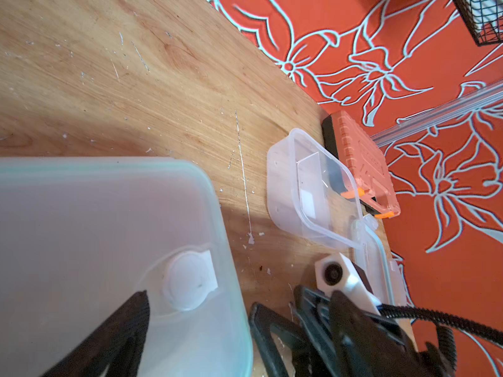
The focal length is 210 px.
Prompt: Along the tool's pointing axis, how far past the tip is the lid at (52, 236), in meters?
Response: 0.046 meters along the approach axis.

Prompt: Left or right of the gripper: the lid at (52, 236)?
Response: Easy: left.

